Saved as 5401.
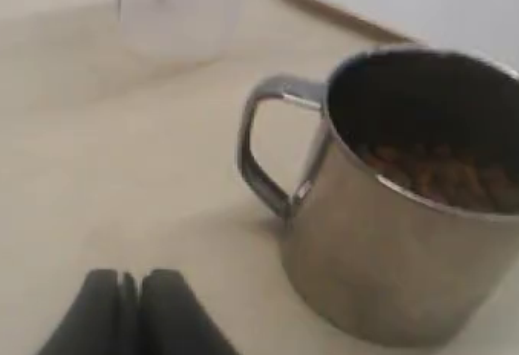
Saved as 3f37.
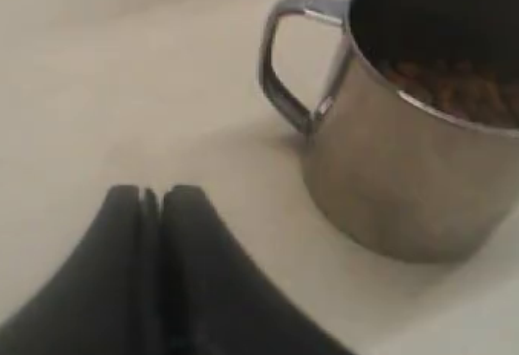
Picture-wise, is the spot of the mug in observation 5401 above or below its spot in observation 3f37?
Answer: below
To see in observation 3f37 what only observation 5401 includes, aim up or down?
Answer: up
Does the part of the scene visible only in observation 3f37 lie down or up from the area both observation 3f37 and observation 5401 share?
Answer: down
